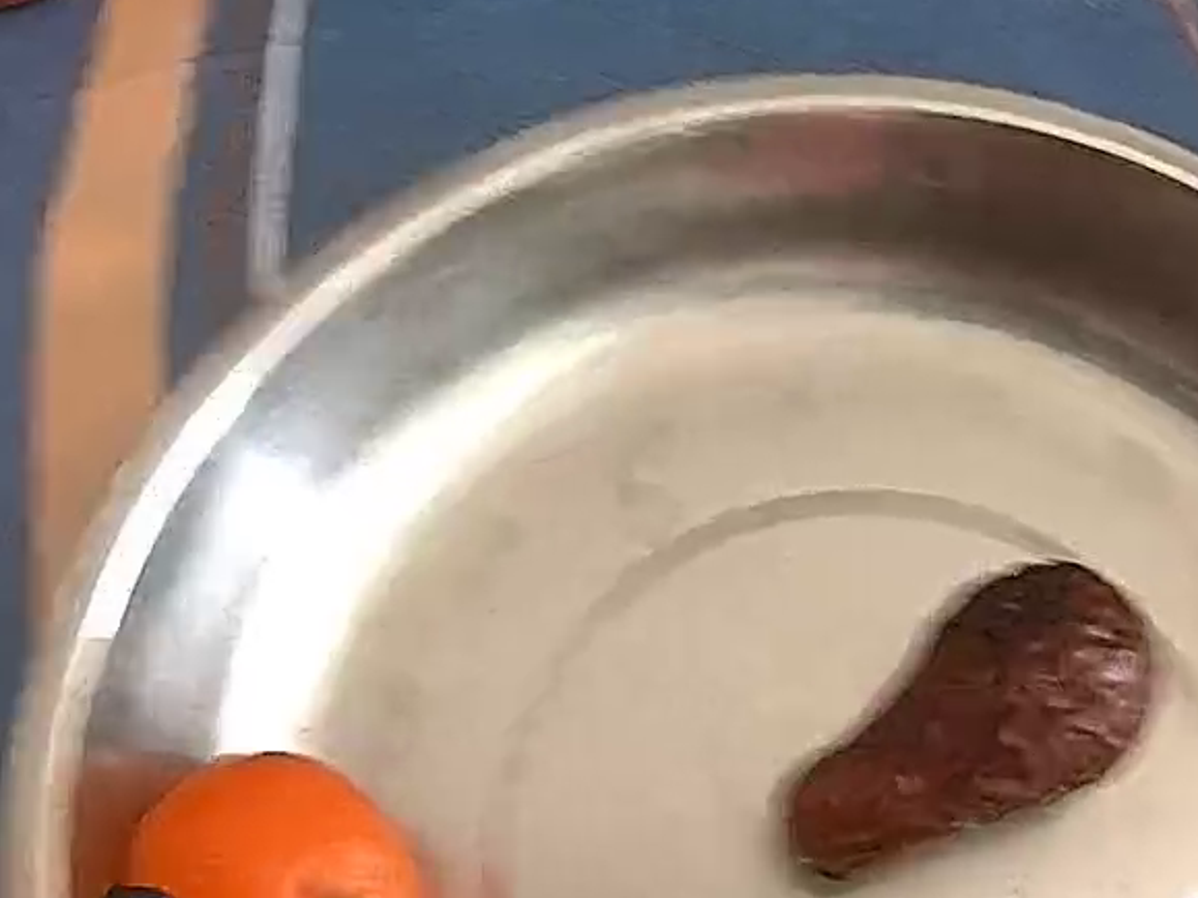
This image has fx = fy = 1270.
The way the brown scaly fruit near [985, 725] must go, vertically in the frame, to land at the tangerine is down.
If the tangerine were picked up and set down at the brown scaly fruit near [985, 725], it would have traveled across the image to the right.
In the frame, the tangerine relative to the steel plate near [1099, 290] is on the left.
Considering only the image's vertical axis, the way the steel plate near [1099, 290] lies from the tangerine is up.
